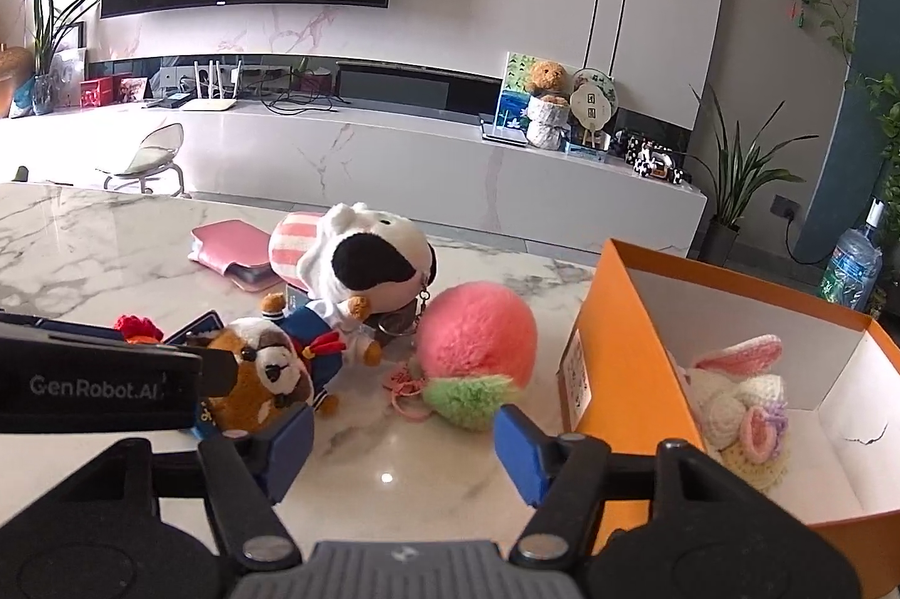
### Which vertical line of a 3x3 composition grid lies closer to the pink wallet: right or left?
a. right b. left
b. left

### Would cropping away the left half of the photo leave the pink wallet in it?
a. no b. yes
a. no

### With +z pointing forward from the camera, does the fluffy pink ball have the greater z coordinate compared with the pink wallet?
a. no b. yes
a. no

